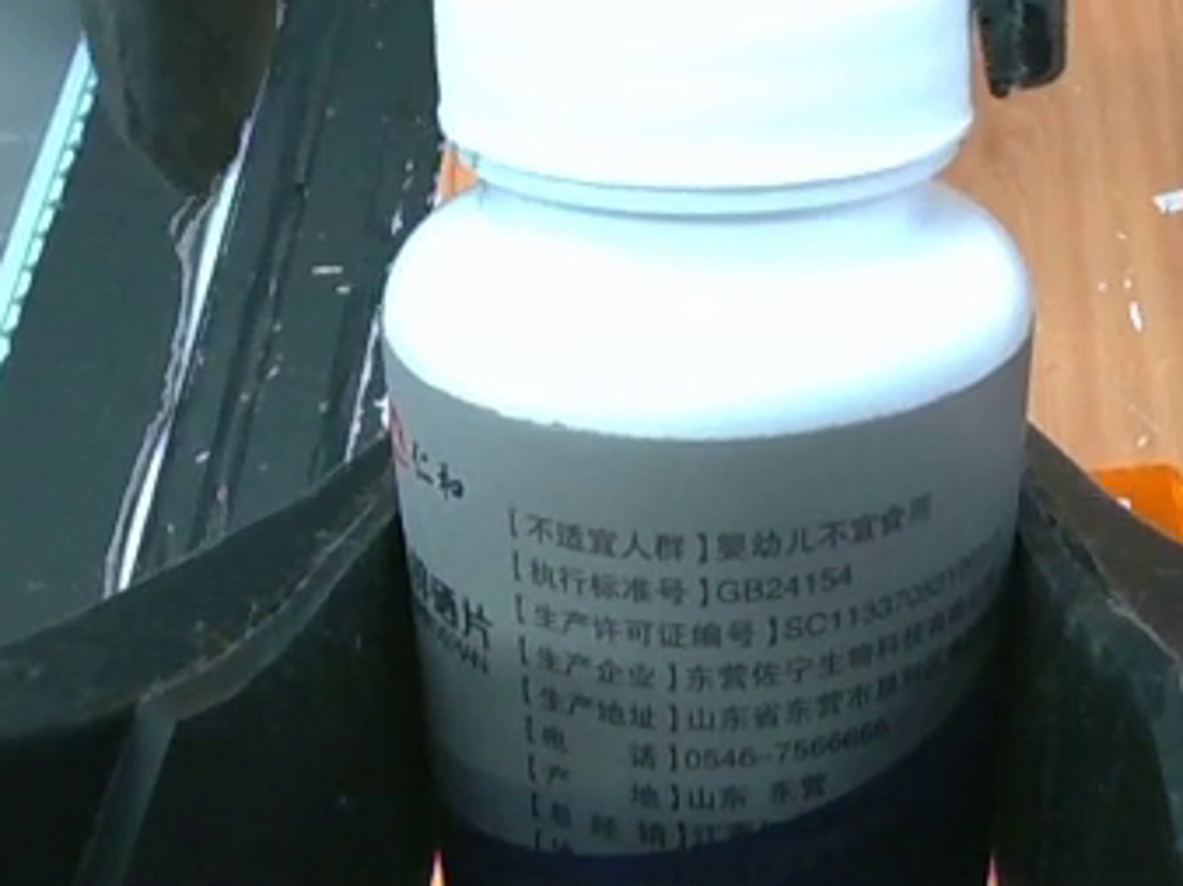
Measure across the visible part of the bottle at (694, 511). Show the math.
Real size ≈ 4.5 cm
Edges: (404, 511), (1016, 511)
Size in pixels = 1016 - 404 = 612 px
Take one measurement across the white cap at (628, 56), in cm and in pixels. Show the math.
Real size ≈ 3.6 cm
Edges: (439, 56), (971, 56)
Size in pixels = 971 - 439 = 532 px
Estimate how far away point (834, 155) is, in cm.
8.5
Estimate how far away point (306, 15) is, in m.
0.452
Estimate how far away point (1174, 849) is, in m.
0.066
